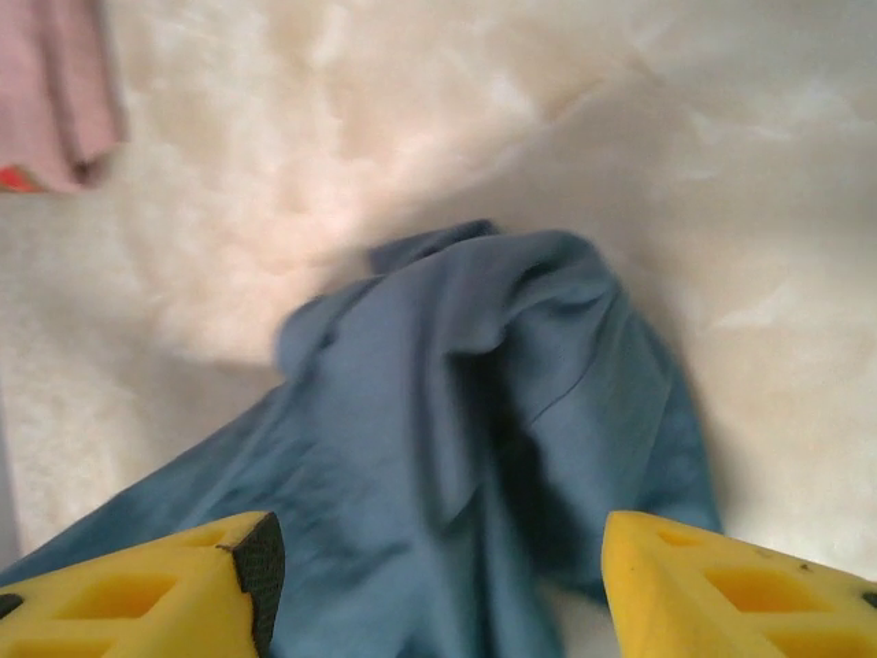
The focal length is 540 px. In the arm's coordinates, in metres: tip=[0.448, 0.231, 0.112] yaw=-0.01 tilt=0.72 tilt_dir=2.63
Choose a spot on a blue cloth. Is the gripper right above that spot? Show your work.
Blue cloth: at (452, 348)
Where the gripper would land: (572, 451)
Gap right in the image ≈ -0.020 m
Gap up in the image ≈ 0.027 m
Image right, in the arm's axes = (cos(yaw), sin(yaw)) = (cos(-0.01), sin(-0.01)) = (1.000, -0.010)
Image up, in the arm's axes = (-sin(yaw), cos(yaw)) = (0.010, 1.000)
Move = gap right × image right + gap up × image up = -0.020 × (1.000, -0.010) + 0.027 × (0.010, 1.000) = (-0.020, 0.027) m
Target = tip + move = (0.448, 0.231) + (-0.020, 0.027) = (0.428, 0.258) m
Distance to move = √((-0.020)² + 0.027²) = 0.034 m
Lined up (within 0.02 m)? 0.034 ≥ 0.02, so no
